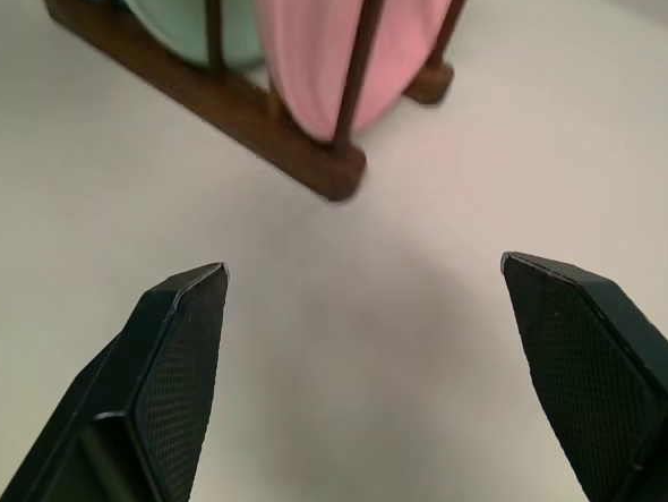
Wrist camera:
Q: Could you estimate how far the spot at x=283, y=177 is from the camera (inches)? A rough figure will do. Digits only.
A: 8
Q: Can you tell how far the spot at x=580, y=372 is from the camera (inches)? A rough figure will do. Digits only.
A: 3
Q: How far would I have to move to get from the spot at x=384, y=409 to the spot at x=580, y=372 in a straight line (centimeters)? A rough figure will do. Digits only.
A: 8
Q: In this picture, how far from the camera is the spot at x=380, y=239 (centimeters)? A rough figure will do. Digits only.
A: 20
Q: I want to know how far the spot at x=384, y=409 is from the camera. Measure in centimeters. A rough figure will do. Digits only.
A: 15
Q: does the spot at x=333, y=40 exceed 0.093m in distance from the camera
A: Yes.
